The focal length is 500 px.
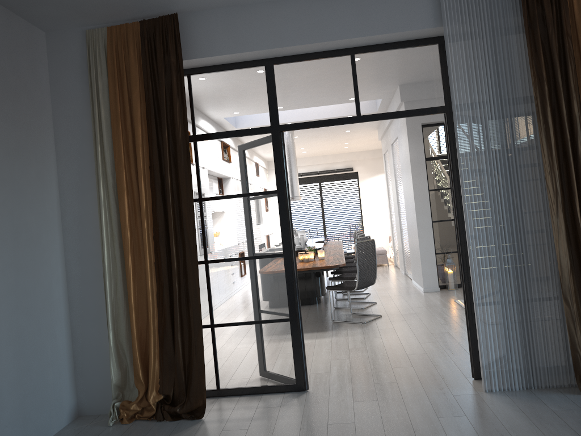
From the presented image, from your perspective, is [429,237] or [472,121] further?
[429,237]

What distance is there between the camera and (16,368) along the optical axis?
3302 millimetres

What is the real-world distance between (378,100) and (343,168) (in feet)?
40.7

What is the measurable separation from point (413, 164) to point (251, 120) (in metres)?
4.60

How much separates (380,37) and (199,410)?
311 centimetres

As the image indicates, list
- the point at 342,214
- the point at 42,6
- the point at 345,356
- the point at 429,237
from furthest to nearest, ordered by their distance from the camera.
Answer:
the point at 342,214 → the point at 429,237 → the point at 345,356 → the point at 42,6

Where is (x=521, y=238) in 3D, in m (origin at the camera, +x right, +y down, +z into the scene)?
(1.67, 0.24, 3.63)

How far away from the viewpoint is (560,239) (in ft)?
11.4

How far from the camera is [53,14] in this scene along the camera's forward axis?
3.75m

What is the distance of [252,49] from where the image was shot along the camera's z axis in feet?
12.8

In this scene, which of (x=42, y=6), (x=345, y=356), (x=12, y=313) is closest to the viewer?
(x=12, y=313)

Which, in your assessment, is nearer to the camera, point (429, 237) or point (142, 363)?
point (142, 363)

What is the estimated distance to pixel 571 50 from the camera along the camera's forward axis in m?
3.60

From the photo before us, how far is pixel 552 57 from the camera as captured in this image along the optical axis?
11.6ft

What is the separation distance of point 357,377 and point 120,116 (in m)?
2.87

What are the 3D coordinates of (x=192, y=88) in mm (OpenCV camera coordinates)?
(-810, -959, 4163)

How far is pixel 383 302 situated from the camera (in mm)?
7501

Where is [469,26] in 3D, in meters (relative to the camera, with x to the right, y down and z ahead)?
(1.32, -1.31, 3.71)

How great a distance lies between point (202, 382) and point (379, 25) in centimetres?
296

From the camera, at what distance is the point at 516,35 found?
3.69 meters

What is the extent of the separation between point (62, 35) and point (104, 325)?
234 cm

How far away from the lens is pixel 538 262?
11.9 ft

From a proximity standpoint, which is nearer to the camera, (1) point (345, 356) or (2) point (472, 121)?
(2) point (472, 121)
